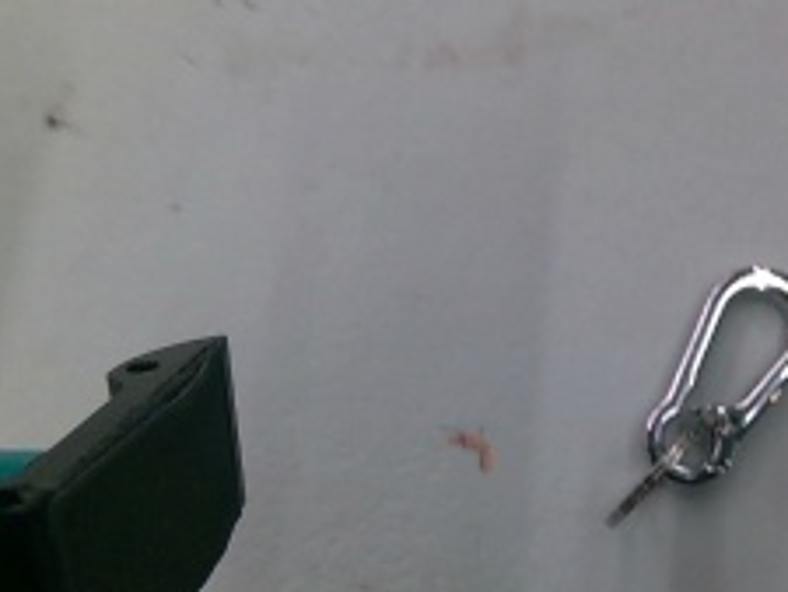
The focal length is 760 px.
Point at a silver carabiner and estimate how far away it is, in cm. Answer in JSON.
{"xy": [761, 281], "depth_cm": 16.1}
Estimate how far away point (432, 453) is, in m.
0.166
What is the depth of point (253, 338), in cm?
17.6
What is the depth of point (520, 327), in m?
0.168
